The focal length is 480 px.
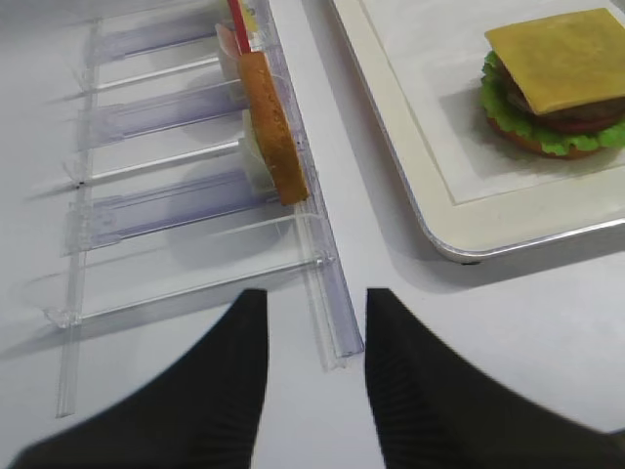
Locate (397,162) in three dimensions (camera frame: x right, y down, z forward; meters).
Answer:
(0.058, -0.034, 0.328)

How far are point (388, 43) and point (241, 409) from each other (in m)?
0.388

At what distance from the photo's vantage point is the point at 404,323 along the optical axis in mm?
96

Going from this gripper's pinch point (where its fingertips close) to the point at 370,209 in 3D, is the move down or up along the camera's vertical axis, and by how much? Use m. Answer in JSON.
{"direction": "up", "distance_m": 0.030}

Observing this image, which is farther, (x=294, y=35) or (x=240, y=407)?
(x=294, y=35)

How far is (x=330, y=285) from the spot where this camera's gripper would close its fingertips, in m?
0.184

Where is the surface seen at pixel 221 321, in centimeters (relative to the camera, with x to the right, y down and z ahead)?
(-1.9, 2.2, 9.8)

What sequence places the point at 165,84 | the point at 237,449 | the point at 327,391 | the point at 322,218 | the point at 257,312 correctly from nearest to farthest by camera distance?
1. the point at 237,449
2. the point at 257,312
3. the point at 327,391
4. the point at 322,218
5. the point at 165,84

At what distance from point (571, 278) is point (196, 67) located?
345 mm

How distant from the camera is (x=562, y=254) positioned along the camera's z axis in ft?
0.978

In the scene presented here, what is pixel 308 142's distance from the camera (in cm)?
37.2

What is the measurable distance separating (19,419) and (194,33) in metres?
0.351

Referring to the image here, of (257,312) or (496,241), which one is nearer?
(257,312)

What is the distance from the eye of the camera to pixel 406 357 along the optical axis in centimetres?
8.3

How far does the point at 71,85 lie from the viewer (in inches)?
17.49

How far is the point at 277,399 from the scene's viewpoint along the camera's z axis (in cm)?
27.0

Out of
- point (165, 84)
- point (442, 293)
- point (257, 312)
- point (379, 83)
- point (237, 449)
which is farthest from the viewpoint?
point (165, 84)

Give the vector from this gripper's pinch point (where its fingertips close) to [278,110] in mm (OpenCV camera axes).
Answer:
(-21, -84, 146)

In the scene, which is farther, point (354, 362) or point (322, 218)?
point (322, 218)

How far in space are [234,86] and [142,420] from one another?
1.129ft

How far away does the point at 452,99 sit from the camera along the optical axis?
37.5 cm

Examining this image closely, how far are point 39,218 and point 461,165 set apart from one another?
31.4 centimetres

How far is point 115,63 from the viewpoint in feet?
1.490

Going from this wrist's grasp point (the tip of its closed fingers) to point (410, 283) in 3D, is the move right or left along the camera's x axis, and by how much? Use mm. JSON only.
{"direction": "right", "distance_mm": 59}

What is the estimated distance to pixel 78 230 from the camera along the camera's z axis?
35.3cm

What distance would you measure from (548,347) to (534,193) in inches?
4.04

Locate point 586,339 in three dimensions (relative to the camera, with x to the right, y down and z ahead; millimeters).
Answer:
(152, 71, 269)
